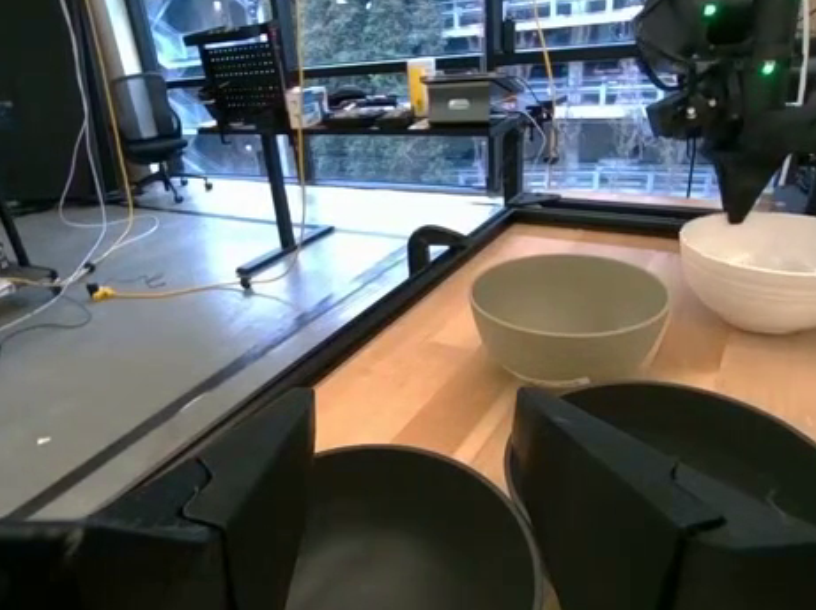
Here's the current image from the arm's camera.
Input: To get the black bowl at <418, 556> onto the dull grey-green bowl at <567, 308>, is the required image direction down or up? Answer in JSON.
Output: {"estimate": "up"}
Input: Going by the photo, to move the dull grey-green bowl at <567, 308> to where the black bowl at <418, 556> is, would you go right or left? Answer in JSON.
Output: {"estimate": "left"}
Input: If the camera-carrying gripper advances 650 mm, do the fingertips travel past the point even with the dull grey-green bowl at <567, 308>? Answer in JSON.
Output: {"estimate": true}
Input: If the robot picked up the dull grey-green bowl at <567, 308> and carried it to the black bowl at <418, 556>, would that object end up farther from the camera or closer to it than where it started? Answer in JSON.
Output: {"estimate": "closer"}
